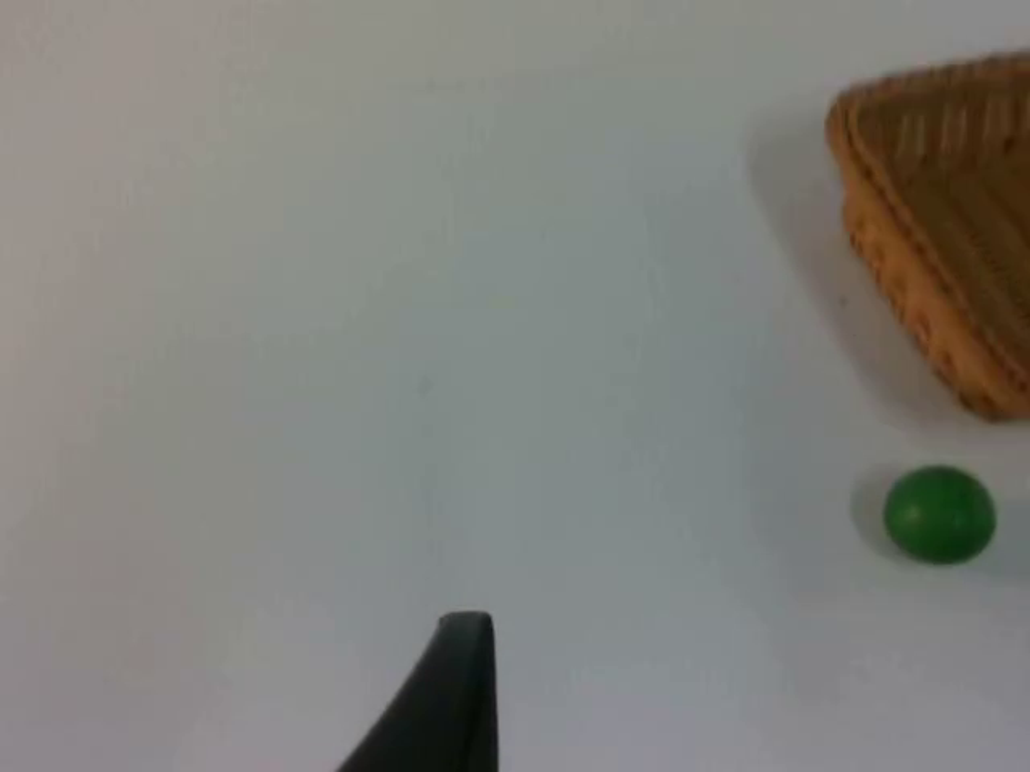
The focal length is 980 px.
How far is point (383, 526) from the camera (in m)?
0.42
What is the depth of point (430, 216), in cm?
50.2
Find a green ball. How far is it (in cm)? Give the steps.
Position in the image: (937, 512)
Edges: (939, 465), (939, 563)
Span in the image = 563 - 465 = 98 px
Actual span ≈ 4.2 cm
Depth = focal length * actual span / span in the image = 980 * 4.2 / 98 = 42.0 cm
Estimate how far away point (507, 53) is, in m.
0.56
